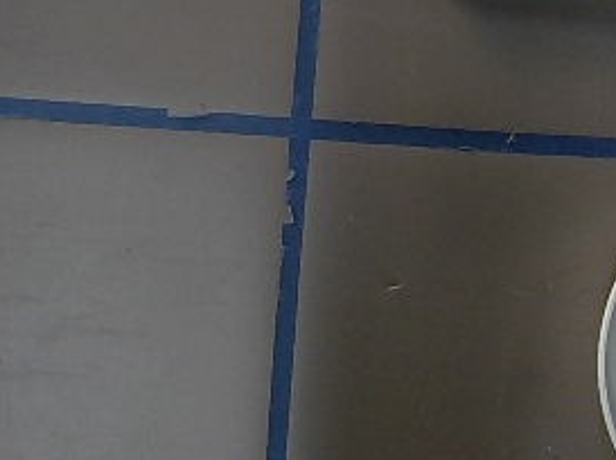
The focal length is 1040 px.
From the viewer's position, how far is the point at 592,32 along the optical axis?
501 mm

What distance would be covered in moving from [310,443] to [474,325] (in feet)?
0.325

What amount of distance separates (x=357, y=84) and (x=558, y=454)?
20.6cm

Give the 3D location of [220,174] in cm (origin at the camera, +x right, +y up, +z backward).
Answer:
(-4.3, 2.7, -50.3)

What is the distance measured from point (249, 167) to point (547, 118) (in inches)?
5.72

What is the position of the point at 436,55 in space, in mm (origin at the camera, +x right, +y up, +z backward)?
(62, 84, -500)

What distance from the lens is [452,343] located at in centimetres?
51.4

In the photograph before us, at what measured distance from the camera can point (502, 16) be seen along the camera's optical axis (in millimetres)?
499

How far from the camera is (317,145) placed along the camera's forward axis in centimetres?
50.3

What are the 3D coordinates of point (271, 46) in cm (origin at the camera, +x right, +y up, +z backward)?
(-1.7, 8.8, -49.8)

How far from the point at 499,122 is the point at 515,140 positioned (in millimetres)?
12

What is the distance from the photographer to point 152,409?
0.514 metres

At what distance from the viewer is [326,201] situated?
506 millimetres

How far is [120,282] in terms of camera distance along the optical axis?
50.7 cm

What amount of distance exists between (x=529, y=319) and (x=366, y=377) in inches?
3.31

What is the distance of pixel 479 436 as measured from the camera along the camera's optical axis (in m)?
0.518

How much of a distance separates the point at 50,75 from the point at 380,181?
16.7cm

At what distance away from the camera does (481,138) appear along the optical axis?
505 mm
